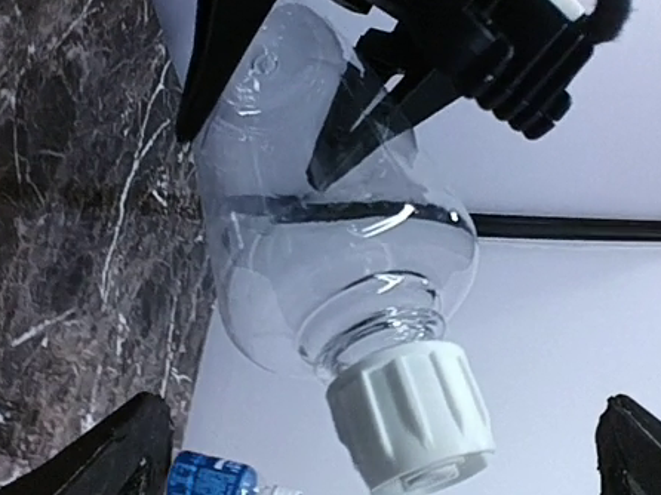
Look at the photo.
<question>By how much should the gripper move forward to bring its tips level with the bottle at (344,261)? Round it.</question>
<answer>1 inch</answer>
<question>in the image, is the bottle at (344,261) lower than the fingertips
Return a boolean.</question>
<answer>false</answer>
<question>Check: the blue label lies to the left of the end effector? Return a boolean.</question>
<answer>true</answer>
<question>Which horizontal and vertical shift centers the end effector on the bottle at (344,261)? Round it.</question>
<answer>left by 0 inches and up by 1 inch</answer>
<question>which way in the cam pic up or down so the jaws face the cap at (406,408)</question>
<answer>up</answer>
